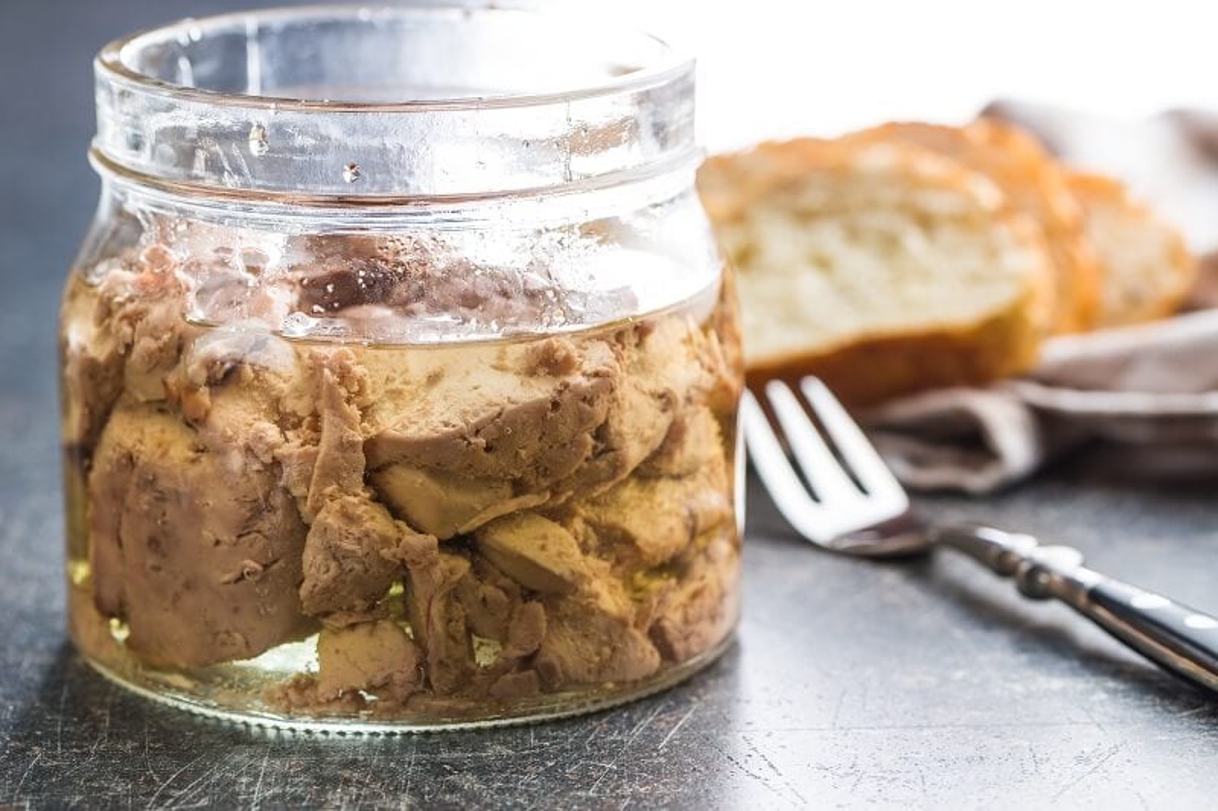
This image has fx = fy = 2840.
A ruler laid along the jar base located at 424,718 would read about 0.083 meters.
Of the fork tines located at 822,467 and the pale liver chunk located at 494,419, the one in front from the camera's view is the pale liver chunk.
